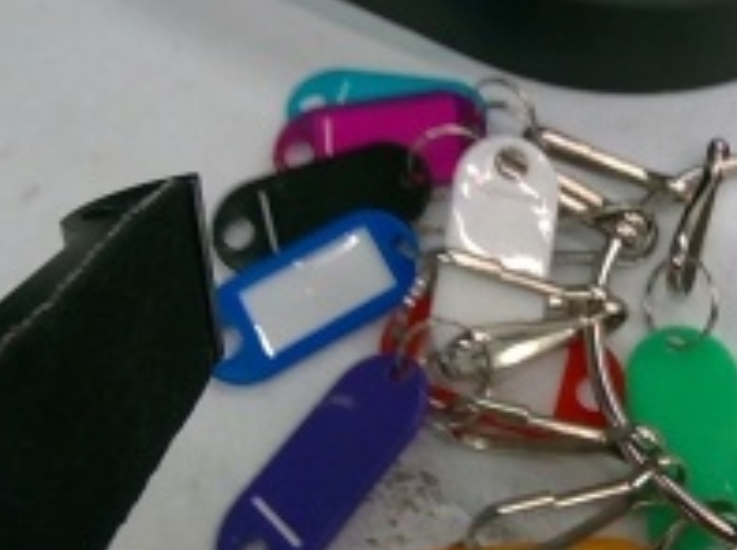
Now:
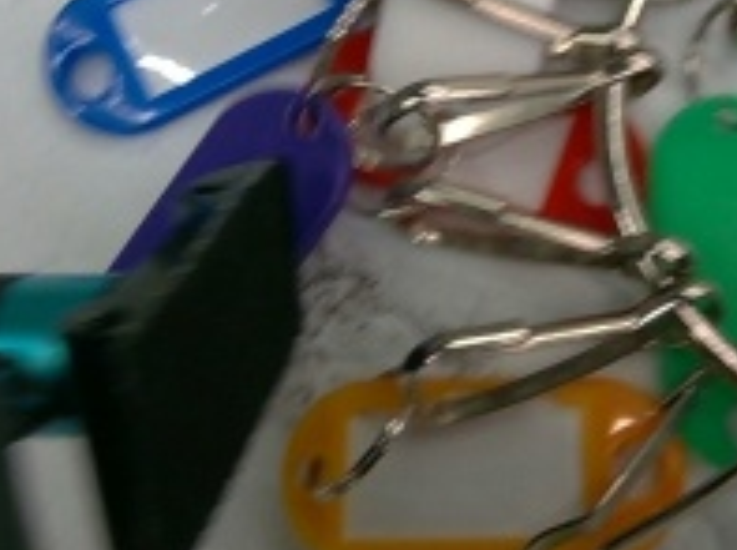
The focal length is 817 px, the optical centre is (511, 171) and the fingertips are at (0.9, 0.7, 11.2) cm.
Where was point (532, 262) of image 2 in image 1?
[550, 456]
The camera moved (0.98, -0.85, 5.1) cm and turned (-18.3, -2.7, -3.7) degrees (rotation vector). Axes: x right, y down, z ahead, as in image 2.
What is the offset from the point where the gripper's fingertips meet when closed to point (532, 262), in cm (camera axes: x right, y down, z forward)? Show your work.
Same point in image 1: (550, 456)
Lens distortion: small
Without the rotation = (550, 456) rotated by (18.3, 2.7, 3.7) degrees = (576, 188)
Parallax in y = 188 - 262 = -74 px
Pixels from centre = 188 - 171 = 17 px
Depth = (focal length * move down - pixels from centre * move ahead) / parallax = (817 * (-0.85) - 17 * 5.1) / (-74) = (-694.45 - 86.7) / (-74) = -781.15 / (-74) = 10.6 cm
Right of the camera = (x - centre x) * depth / focal length = (532 - 511) * 10.6 / 817 = 0.3 cm
Down from the camera = (y - centre y) * depth / focal length = (262 - 171) * 10.6 / 817 = 1.2 cm
From the fingertips = (right, down, depth) - fingertips = (0.3, 1.2, 10.6) - (0.9, 0.7, 11.2) = (-0.6, 0.5, -0.6) cm
Would the fingertips close on that exact spot? yes
